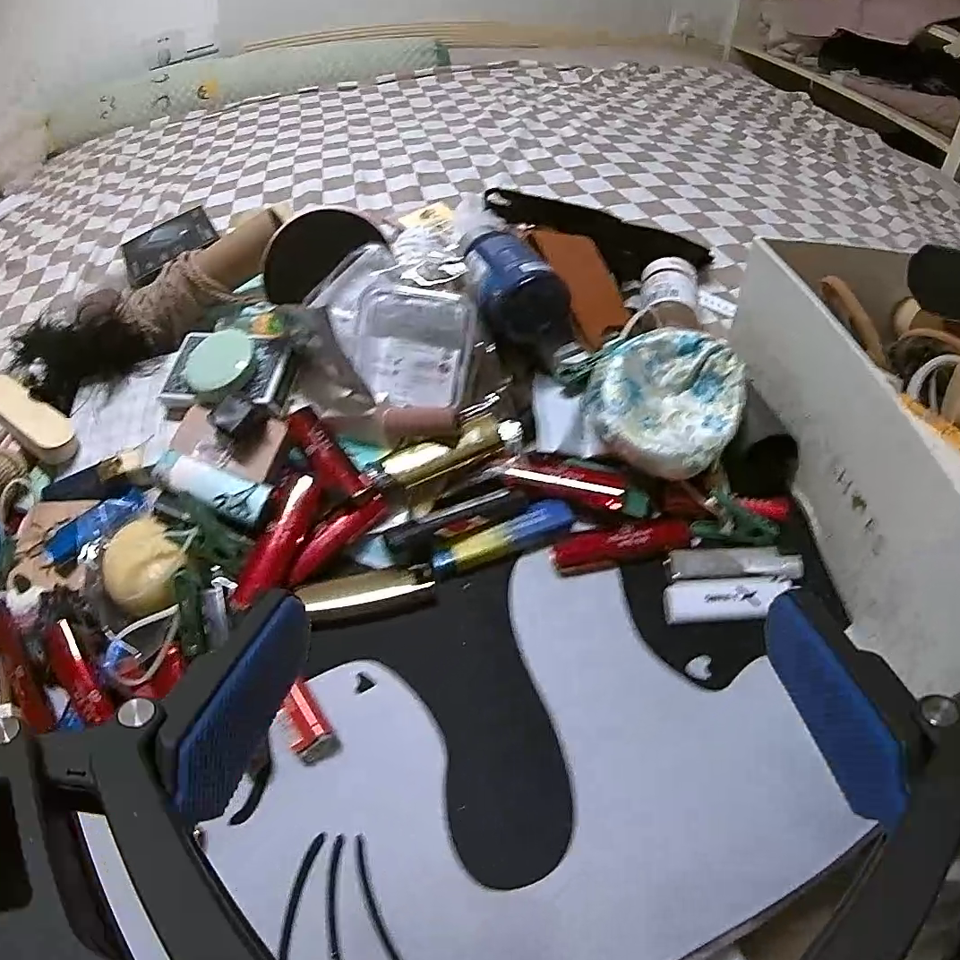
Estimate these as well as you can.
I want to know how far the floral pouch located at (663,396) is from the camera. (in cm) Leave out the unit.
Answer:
32.2
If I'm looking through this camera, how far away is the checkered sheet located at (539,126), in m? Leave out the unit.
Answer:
0.761
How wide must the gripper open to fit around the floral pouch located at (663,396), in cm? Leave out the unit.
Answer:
9.1
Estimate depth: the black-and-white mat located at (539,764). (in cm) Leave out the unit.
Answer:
21.6
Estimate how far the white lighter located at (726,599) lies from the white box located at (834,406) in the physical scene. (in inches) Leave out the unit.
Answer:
4.9
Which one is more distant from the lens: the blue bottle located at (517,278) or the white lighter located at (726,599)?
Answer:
blue bottle
